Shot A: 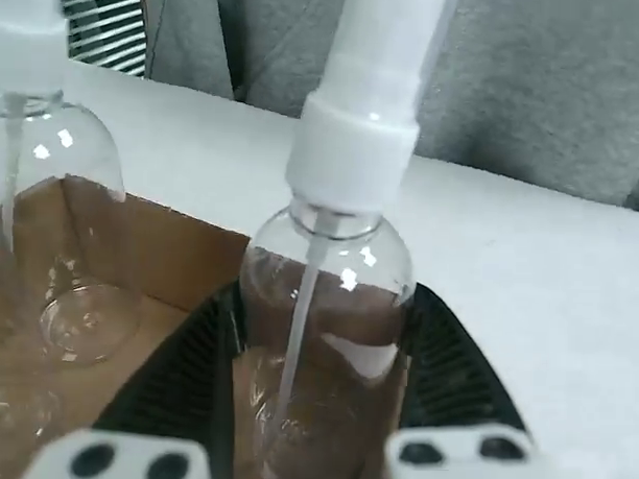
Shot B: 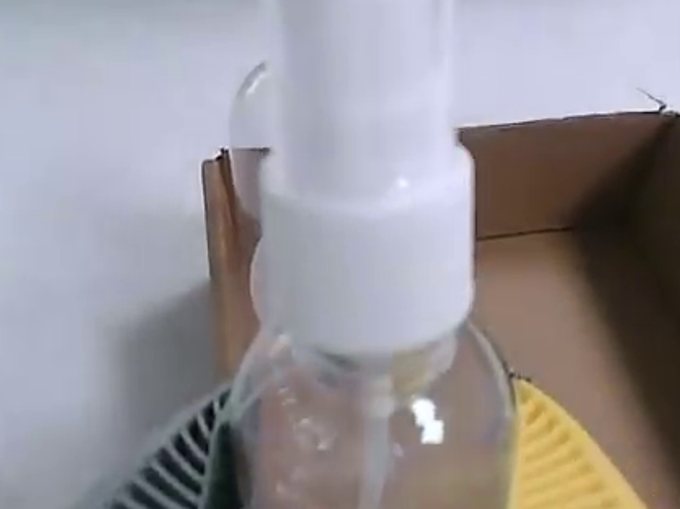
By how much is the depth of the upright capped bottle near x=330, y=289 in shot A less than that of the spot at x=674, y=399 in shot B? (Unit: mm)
124 millimeters
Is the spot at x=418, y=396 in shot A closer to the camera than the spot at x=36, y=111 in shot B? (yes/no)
Yes
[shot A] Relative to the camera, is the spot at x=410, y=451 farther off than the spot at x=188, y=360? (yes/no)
No
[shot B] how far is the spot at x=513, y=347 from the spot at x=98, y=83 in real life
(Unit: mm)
217 millimeters
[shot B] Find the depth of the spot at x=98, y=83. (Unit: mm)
333 millimeters
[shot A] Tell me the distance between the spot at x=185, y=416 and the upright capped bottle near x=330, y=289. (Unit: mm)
41 millimeters
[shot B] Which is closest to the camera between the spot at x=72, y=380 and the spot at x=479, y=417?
The spot at x=479, y=417
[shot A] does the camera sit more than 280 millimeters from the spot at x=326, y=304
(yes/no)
No
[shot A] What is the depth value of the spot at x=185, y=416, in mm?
87 millimeters
